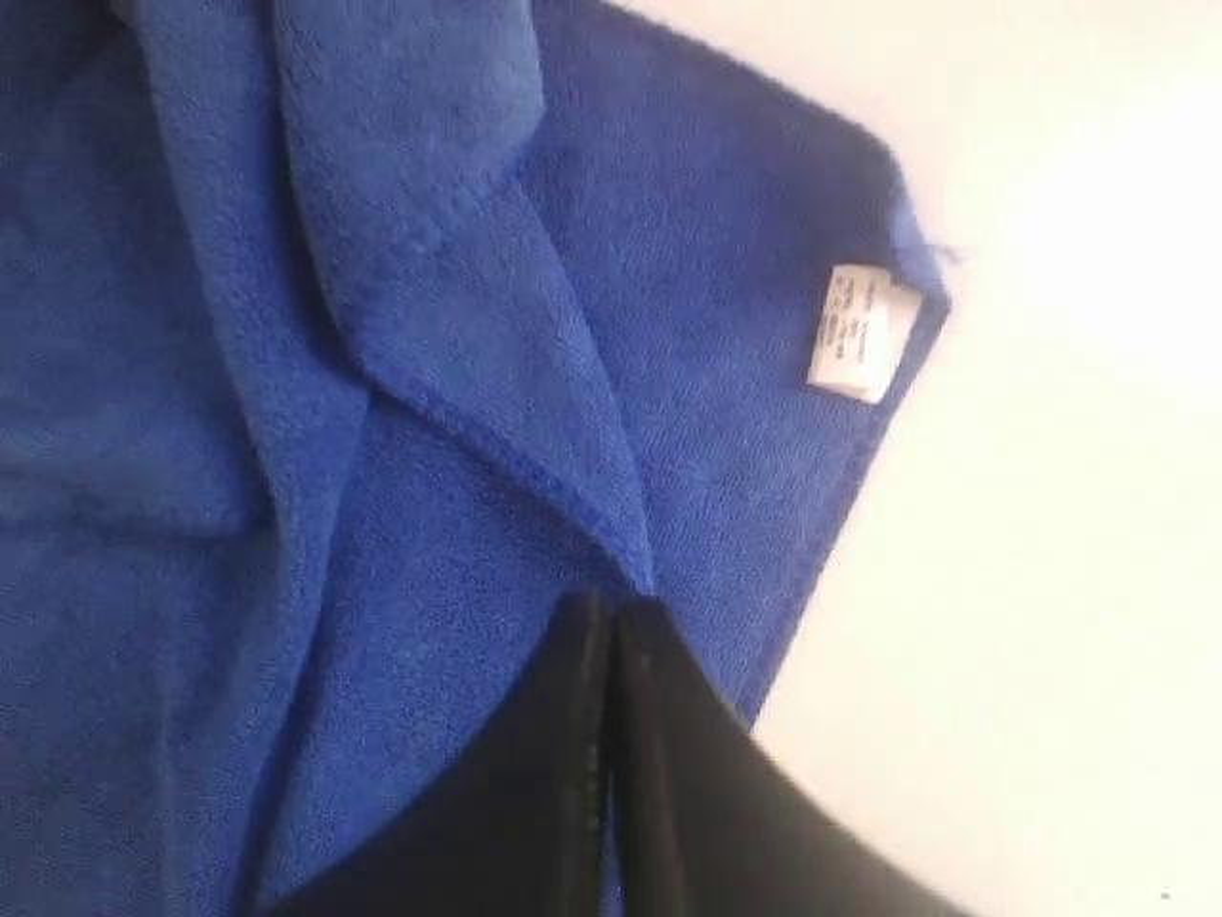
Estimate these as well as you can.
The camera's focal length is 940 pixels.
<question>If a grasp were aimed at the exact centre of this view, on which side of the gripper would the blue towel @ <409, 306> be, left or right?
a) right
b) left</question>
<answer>b</answer>
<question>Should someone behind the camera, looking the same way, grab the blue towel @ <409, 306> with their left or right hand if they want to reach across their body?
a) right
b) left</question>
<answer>a</answer>
